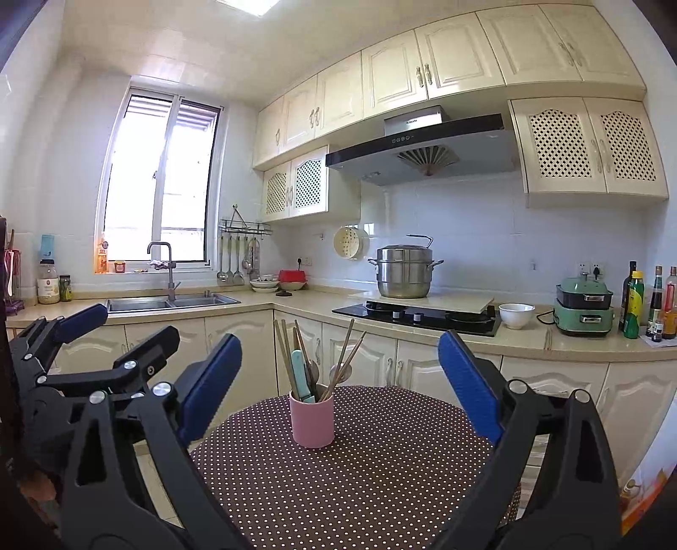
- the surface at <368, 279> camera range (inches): 69
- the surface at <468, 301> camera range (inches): 42
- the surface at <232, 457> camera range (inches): 13
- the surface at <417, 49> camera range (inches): 38
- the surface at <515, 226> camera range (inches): 44
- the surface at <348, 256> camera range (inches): 72
